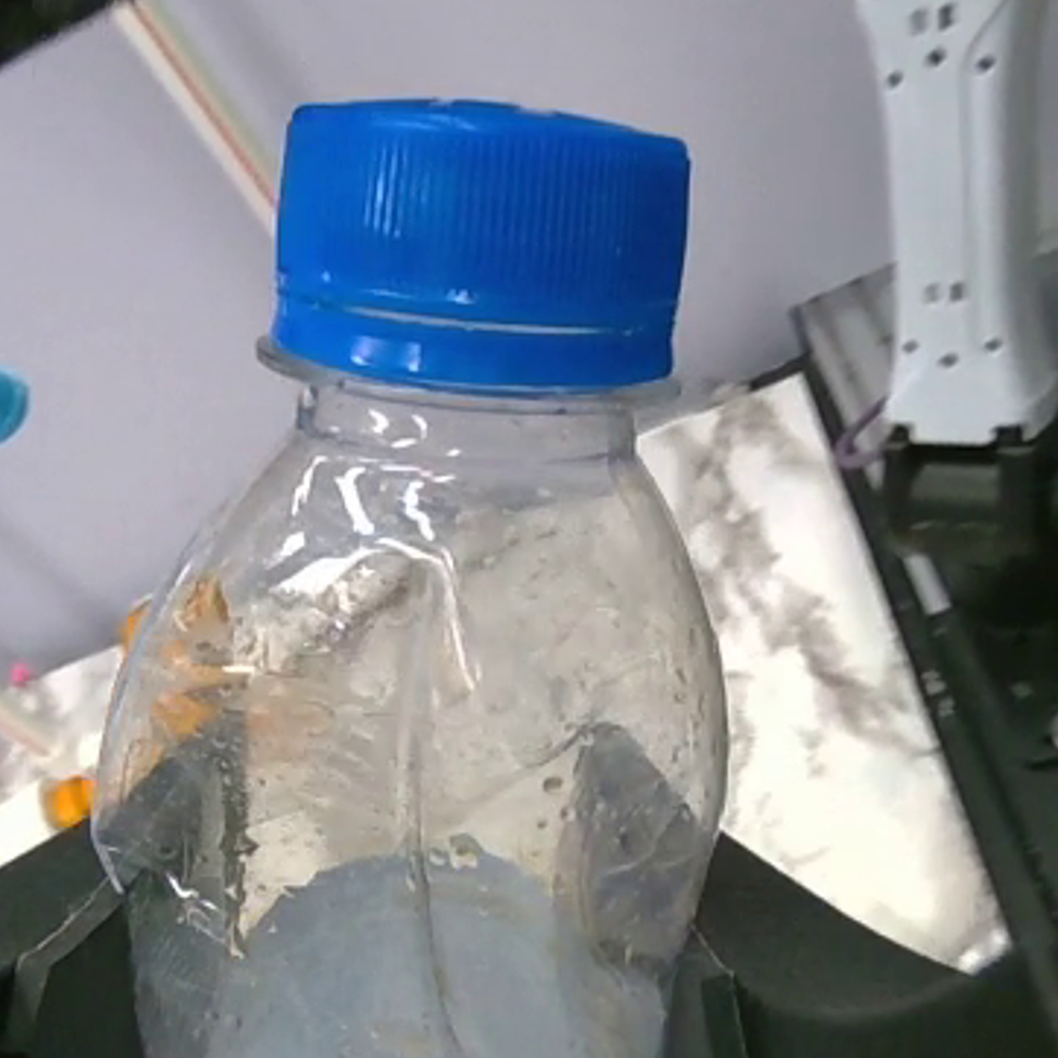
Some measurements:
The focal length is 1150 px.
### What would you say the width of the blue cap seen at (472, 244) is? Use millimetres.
Around 18 millimetres across.

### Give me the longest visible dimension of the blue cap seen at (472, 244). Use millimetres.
Probably 28 millimetres.

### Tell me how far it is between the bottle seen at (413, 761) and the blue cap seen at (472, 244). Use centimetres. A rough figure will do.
Best guess: 4 centimetres.

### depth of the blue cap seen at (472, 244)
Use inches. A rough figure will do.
About 3 inches.

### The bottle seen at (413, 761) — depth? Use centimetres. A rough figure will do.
Approximately 8 centimetres.

